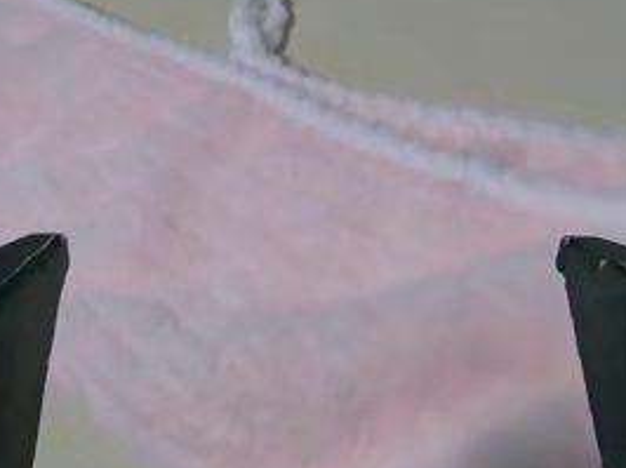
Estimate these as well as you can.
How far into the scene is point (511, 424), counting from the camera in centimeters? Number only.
19.5
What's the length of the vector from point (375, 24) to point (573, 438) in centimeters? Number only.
15.2
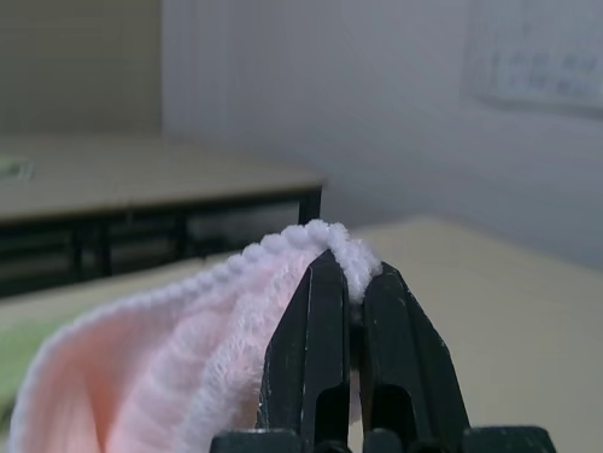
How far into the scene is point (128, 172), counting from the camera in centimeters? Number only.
144.7
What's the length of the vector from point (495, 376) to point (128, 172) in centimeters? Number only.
122.0
